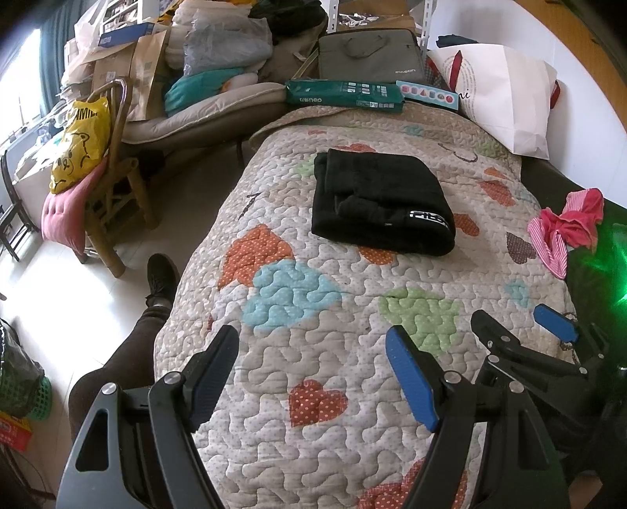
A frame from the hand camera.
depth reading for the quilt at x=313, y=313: 22 cm
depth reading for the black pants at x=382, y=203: 26 cm
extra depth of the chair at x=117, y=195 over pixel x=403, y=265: 33 cm
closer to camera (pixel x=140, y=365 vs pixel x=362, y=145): pixel x=140, y=365
